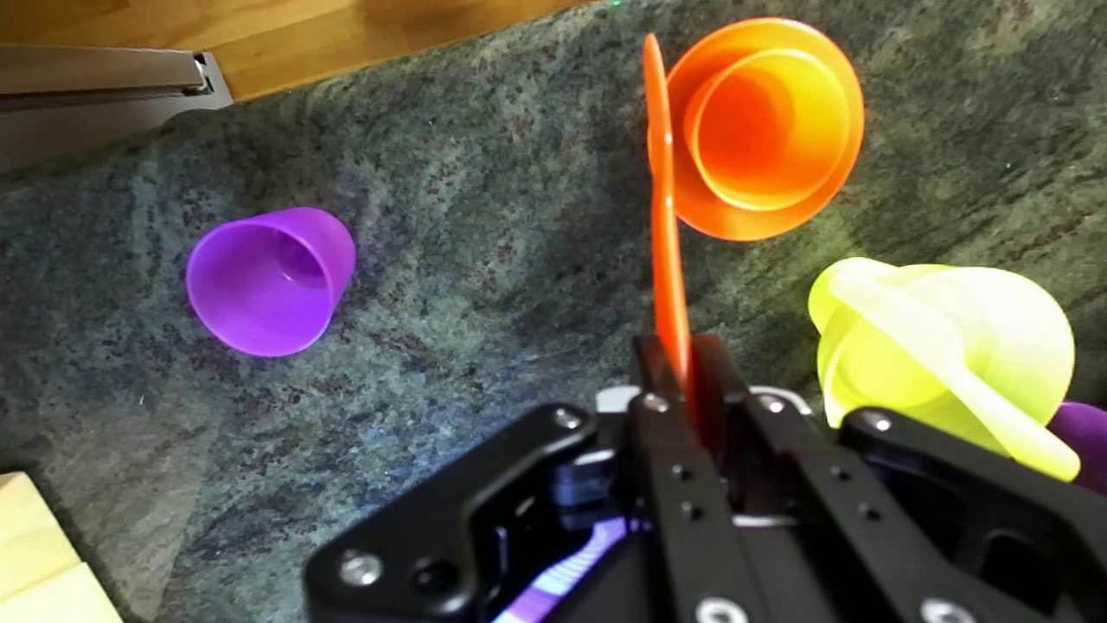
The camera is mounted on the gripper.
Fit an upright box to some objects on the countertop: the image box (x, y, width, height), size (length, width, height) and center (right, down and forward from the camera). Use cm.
1. purple plastic cup: [185, 207, 170, 150]; [7.9, 7.5, 8.4]; [-16.0, -2.6, 38.1] cm

